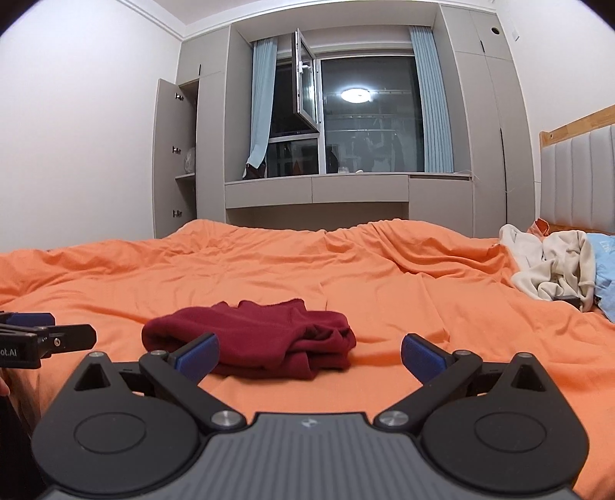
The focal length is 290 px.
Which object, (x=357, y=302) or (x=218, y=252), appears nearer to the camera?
(x=357, y=302)

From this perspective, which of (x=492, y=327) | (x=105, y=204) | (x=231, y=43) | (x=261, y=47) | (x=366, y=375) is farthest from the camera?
(x=261, y=47)

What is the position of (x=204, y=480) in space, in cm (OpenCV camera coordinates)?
(-1.8, 3.7, 3.7)

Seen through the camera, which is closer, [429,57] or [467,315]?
[467,315]

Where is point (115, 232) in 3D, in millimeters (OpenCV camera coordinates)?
(-1378, -247, 1653)

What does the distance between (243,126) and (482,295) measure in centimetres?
239.5

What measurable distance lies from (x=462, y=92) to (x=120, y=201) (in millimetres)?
2609

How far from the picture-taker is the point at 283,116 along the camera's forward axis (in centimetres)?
247.5

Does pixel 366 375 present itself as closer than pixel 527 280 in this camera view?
Yes

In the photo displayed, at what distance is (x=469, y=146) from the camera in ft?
5.406

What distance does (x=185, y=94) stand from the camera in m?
2.149

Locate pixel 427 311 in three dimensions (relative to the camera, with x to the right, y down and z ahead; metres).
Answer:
(0.227, 0.085, 0.521)

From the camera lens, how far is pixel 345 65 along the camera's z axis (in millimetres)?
2403

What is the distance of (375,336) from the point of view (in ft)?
1.479

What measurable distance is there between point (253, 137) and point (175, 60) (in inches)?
45.78

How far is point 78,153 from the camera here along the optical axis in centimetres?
124.3

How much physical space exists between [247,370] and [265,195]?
6.198 ft

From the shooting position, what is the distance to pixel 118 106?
1478mm

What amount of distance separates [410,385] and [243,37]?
308.0cm

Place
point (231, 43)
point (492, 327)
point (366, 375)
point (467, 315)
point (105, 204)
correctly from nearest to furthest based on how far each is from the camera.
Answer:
point (366, 375)
point (492, 327)
point (467, 315)
point (105, 204)
point (231, 43)

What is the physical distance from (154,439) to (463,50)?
252.6 centimetres

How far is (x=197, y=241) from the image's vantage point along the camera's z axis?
1.358 metres

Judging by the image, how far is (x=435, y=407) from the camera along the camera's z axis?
60 millimetres
